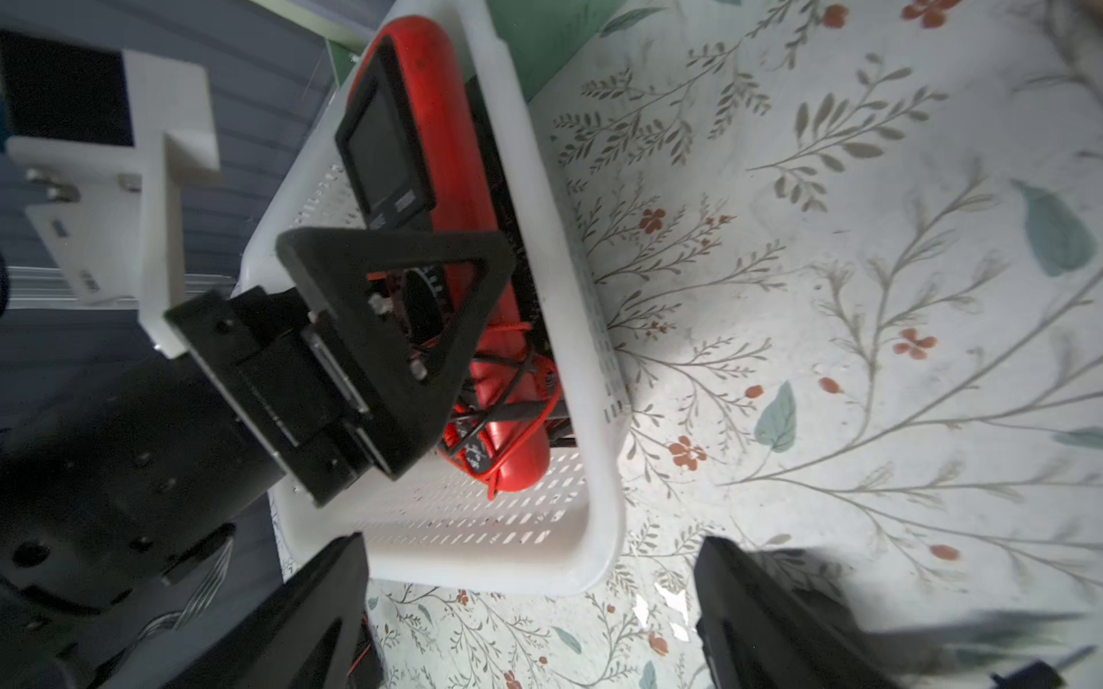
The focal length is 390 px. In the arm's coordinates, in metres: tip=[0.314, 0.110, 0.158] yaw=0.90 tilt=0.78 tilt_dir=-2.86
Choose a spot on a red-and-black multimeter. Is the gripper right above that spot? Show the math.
Red-and-black multimeter: pixel (454, 148)
Spot straight below the gripper: (713, 426)
Error right in the picture ≈ -0.069 m
Error up in the picture ≈ 0.120 m
Picture right, in the arm's axes = (cos(yaw), sin(yaw)) = (cos(0.90), sin(0.90)) = (0.622, 0.783)
Picture up, in the arm's axes = (-sin(yaw), cos(yaw)) = (-0.783, 0.622)
Move = error right × picture right + error up × picture up = -0.069 × (0.622, 0.783) + 0.120 × (-0.783, 0.622) = (-0.137, 0.021) m
Target = tip + move = (0.314, 0.110) + (-0.137, 0.021) = (0.177, 0.131) m
Length of the move = √((-0.137)² + 0.021²) = 0.139 m
Lined up (within 0.02 m)? 0.139 ≥ 0.02, so no
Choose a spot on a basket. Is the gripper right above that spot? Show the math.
Basket: pixel (597, 477)
Spot straight below the gripper: (713, 426)
Error right in the picture ≈ -0.010 m
Error up in the picture ≈ 0.004 m
Picture right, in the arm's axes = (cos(yaw), sin(yaw)) = (cos(0.90), sin(0.90)) = (0.622, 0.783)
Picture up, in the arm's axes = (-sin(yaw), cos(yaw)) = (-0.783, 0.622)
Move = error right × picture right + error up × picture up = -0.010 × (0.622, 0.783) + 0.004 × (-0.783, 0.622) = (-0.009, -0.005) m
Target = tip + move = (0.314, 0.110) + (-0.009, -0.005) = (0.305, 0.105) m
Length of the move = √((-0.009)² + (-0.005)²) = 0.010 m
Lined up (within 0.02 m)? 0.010 < 0.02, so yes
